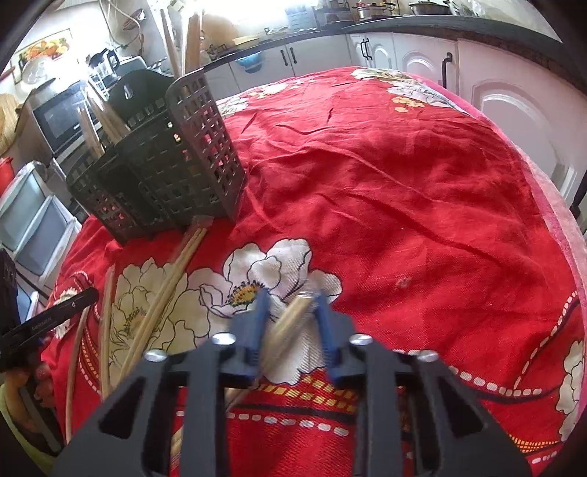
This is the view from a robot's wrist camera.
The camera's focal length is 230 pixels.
Q1. Which is further into the scene, the spot at (260,239) or the spot at (302,292)?
A1. That would be the spot at (260,239).

Q2. What's the distance between the spot at (290,320) and the spot at (172,385)?
A2. That's roughly 6.6 cm.

Q3. From the camera, how far is the spot at (372,294)?
A3. Estimated at 11.1 cm.

Q4. How far into the scene is the spot at (254,228), counting from the camera?
A4. 16.4 cm or so.

Q5. The spot at (347,250) farther than the spot at (172,385) by?
A5. The gap is 7.2 cm.

Q6. What's the depth of the spot at (290,320) in this frame?
A6. Roughly 11.0 cm.

